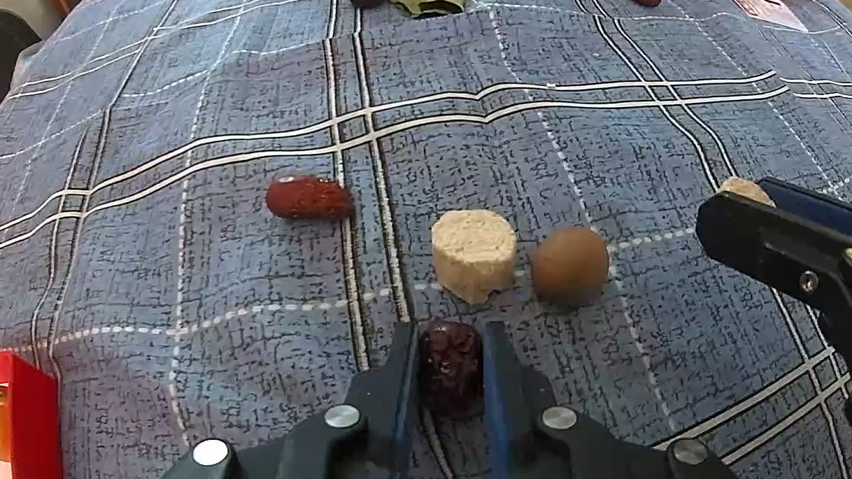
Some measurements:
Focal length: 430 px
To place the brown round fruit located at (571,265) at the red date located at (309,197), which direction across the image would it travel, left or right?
Left.
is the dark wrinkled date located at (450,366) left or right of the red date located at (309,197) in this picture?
Right.
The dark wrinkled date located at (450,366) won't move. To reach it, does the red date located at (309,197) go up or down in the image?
Down.
